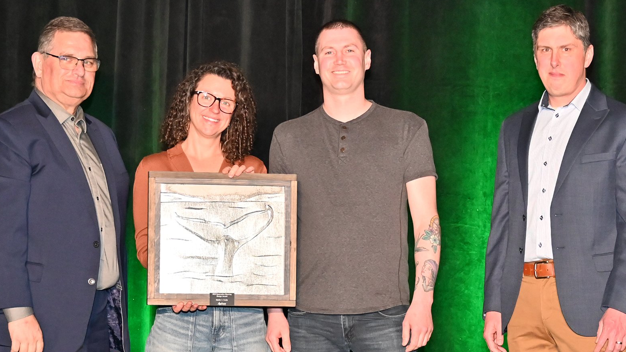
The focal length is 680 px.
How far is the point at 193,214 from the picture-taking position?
7.99 ft

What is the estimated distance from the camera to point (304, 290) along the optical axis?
8.21ft

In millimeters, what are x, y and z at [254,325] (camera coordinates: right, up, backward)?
(-216, -551, -2495)

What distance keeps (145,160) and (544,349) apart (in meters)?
1.68

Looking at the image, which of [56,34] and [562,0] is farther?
[562,0]

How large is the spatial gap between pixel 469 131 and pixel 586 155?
1.33 meters

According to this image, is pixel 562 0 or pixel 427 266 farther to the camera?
pixel 562 0

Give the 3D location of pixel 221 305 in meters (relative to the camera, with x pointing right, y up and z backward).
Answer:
(-0.32, -0.46, -2.39)

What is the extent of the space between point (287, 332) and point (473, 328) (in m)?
1.59

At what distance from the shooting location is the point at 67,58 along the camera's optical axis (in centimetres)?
256

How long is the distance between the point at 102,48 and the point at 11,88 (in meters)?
0.51

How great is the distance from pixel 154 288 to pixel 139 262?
118 centimetres

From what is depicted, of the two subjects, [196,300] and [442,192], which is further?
[442,192]

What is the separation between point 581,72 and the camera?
102 inches

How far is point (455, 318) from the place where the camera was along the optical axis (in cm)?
374

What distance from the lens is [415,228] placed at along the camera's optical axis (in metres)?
2.57

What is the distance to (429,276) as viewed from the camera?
2.44 metres

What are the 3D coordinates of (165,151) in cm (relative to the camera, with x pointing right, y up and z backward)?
(-59, 10, -268)

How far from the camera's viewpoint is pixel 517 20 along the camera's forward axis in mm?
3801

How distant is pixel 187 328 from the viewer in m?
2.42

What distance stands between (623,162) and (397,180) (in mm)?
801
